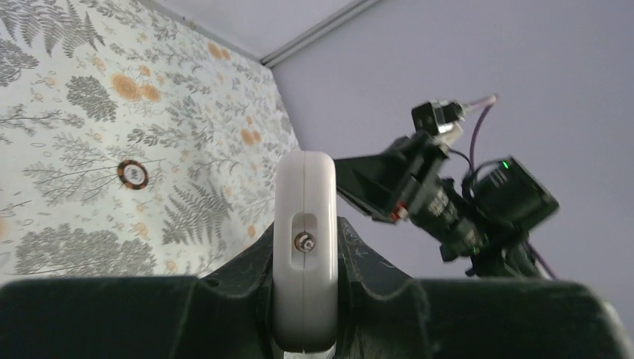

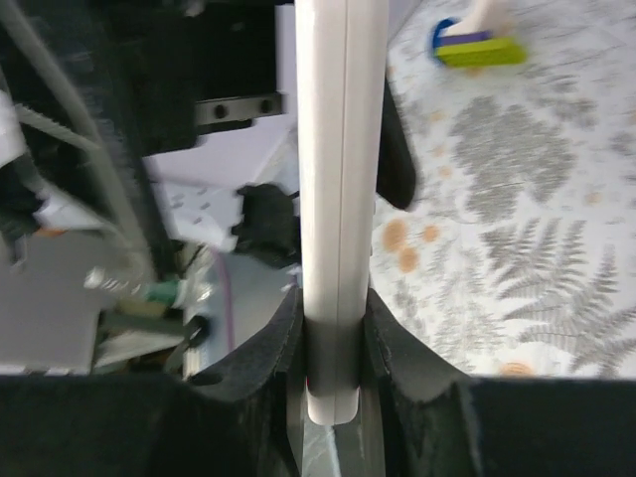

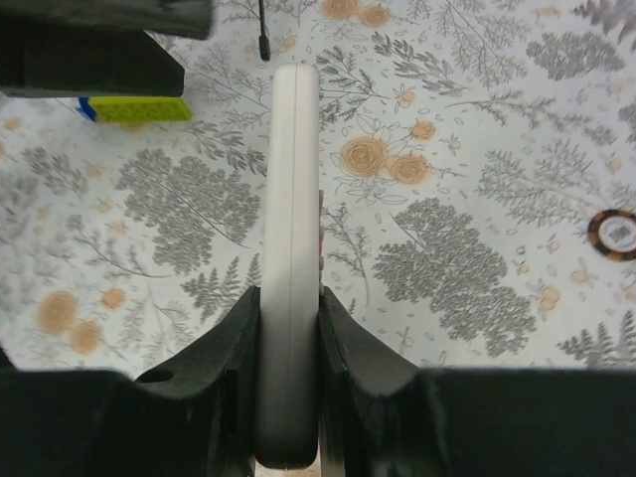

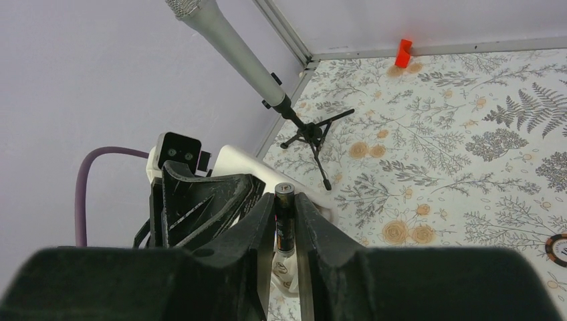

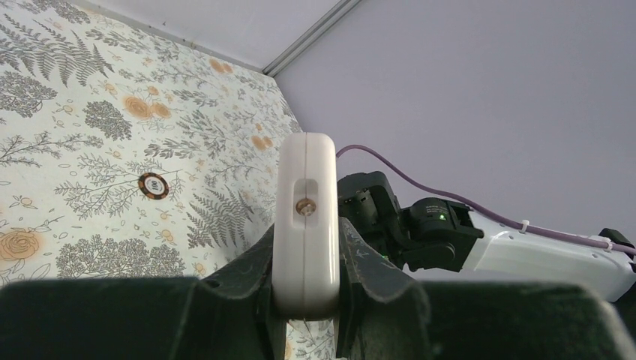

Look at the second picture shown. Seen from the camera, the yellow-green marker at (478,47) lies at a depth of 16.2 inches.
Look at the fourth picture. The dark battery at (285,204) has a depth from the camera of 5.2 inches.
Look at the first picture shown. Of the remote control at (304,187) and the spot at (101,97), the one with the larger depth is the spot at (101,97).
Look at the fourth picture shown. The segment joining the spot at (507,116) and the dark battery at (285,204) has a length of 18.5 inches.
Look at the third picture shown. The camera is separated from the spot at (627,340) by 11.6 inches.
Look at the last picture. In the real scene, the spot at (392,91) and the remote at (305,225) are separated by 31.8 inches, point to point.
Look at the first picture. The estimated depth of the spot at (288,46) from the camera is 35.5 inches.
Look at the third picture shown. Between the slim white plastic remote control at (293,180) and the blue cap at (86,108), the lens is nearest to the slim white plastic remote control.
